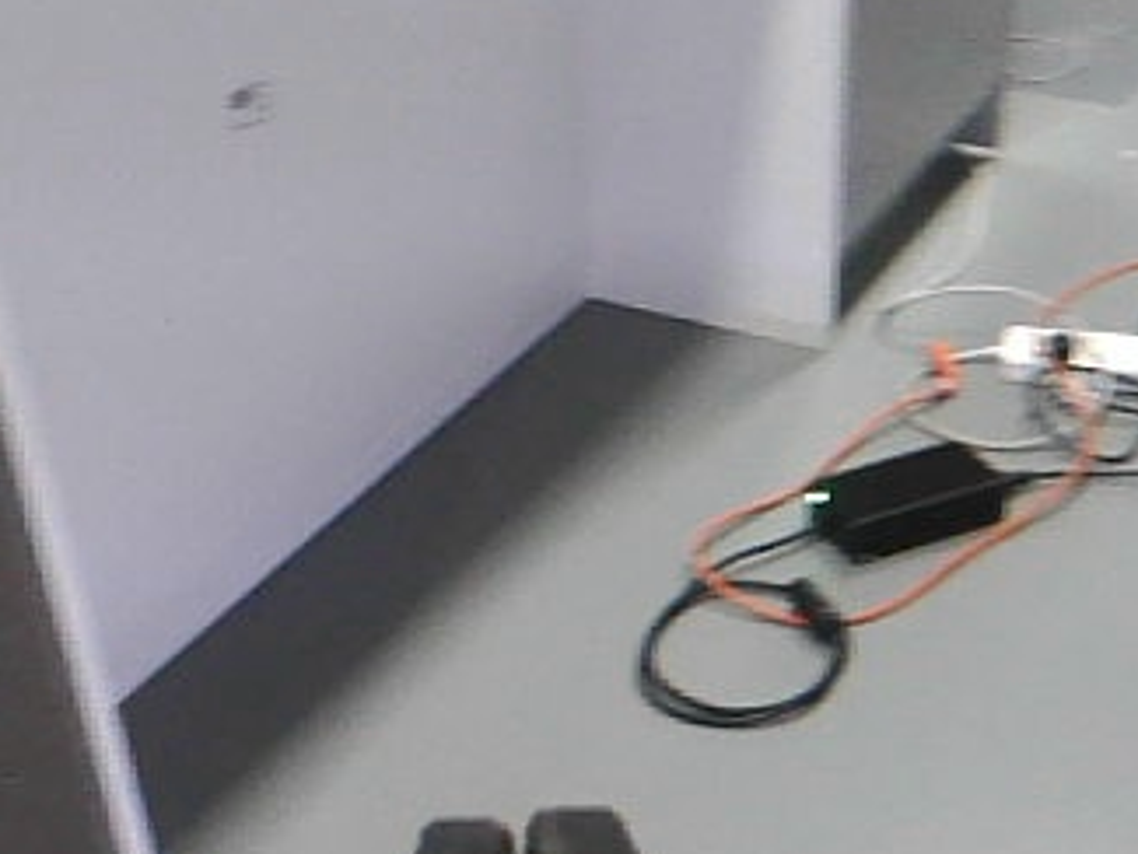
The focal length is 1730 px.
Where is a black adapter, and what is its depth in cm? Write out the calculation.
Location: (919, 498)
Edges: (815, 528), (1007, 473)
Size in pixels = √((1007 - 815)² + (528 - 473)²) = 200 px
True size ≈ 19.5 cm
Depth = focal length · true size / size in pixels = 1730 · 19.5 / 200 = 168.7 cm
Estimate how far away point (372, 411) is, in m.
1.757
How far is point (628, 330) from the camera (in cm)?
202.9
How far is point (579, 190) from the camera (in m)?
2.025
